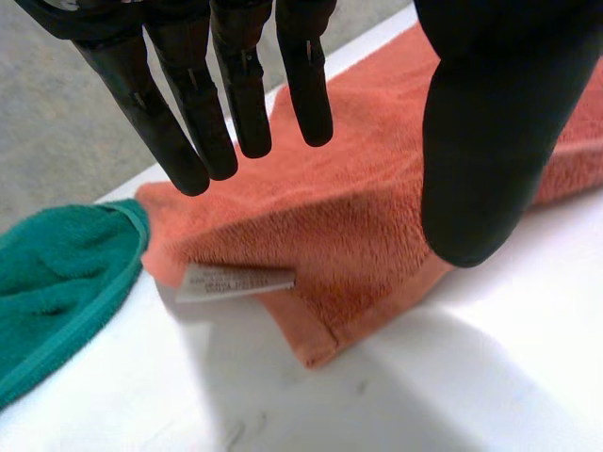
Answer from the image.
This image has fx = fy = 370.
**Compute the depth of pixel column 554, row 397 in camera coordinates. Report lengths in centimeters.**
Around 11.4 cm.

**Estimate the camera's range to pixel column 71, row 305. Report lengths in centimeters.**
It's about 26.7 cm away.

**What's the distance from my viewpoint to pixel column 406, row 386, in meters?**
The camera is 0.130 m from pixel column 406, row 386.

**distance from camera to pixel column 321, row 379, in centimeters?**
I'd say 14.5 cm.

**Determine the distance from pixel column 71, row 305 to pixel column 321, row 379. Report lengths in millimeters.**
I get 215 mm.

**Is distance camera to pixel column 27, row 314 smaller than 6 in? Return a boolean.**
false

